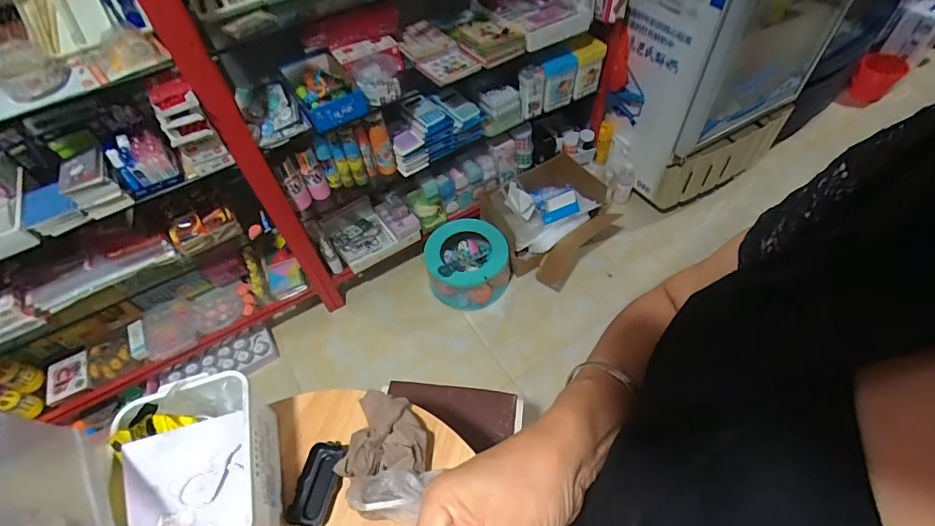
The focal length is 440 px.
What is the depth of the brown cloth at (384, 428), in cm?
63.9
